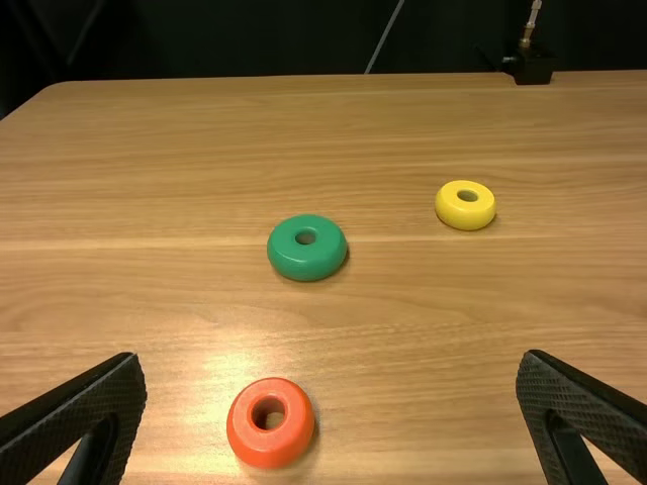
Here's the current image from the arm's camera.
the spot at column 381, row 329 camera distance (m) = 0.250
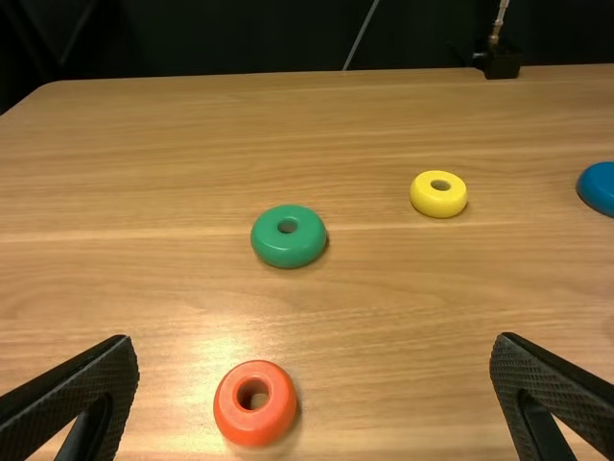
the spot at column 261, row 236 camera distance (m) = 0.278
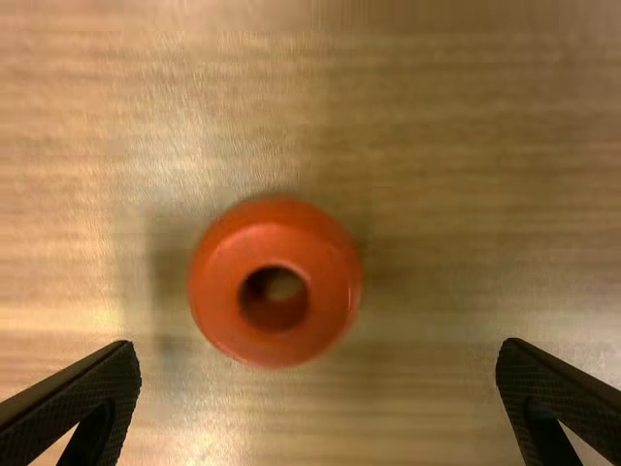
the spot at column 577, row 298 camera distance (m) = 0.116
